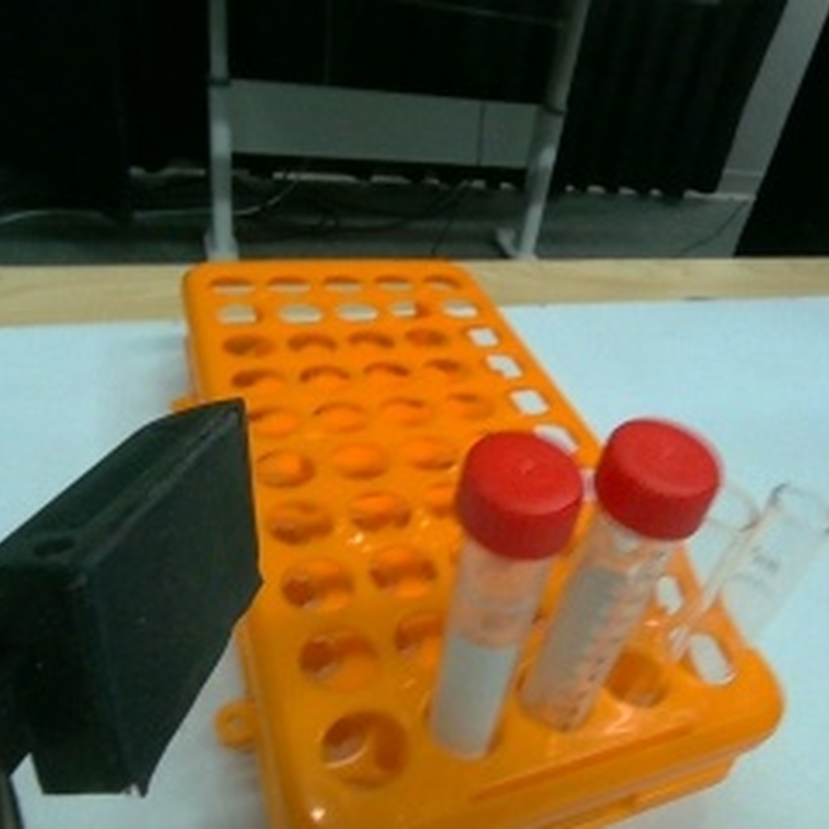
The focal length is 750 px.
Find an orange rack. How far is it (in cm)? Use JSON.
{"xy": [371, 354], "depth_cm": 27.8}
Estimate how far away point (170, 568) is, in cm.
7.6
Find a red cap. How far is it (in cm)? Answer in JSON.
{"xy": [519, 495], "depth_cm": 11.9}
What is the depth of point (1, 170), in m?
1.614
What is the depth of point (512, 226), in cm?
205.6
